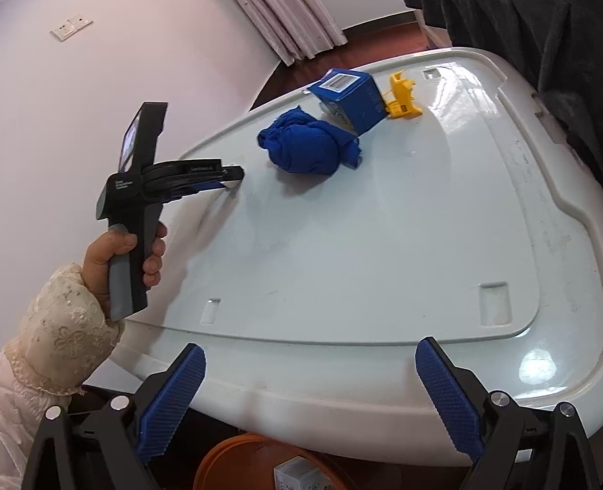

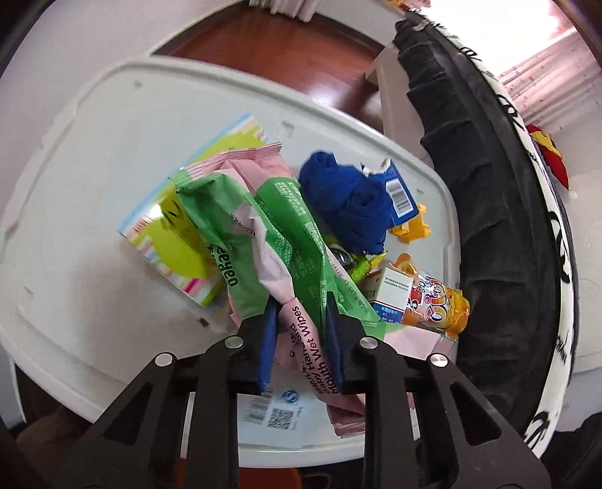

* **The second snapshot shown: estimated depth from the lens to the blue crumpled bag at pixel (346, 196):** 19.0 centimeters
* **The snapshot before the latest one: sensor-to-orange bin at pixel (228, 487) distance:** 26.6 centimeters
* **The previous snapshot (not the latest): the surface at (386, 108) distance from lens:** 25.4 centimeters
